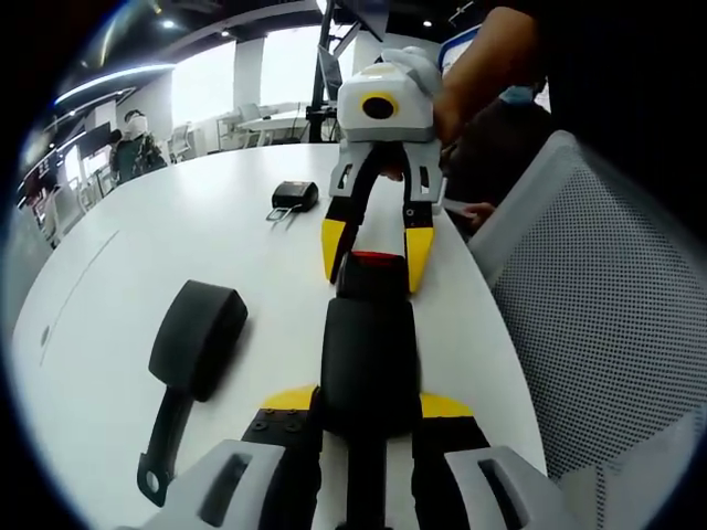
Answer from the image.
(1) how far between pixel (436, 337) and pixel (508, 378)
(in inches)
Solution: 2.5 inches.
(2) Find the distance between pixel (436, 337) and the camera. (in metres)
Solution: 0.158 metres.
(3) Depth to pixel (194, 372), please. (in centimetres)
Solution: 9.7 centimetres.
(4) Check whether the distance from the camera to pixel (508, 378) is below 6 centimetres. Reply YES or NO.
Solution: NO.
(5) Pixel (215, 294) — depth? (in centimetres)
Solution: 12.8 centimetres.
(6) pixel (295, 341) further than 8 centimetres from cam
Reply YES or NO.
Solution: YES.
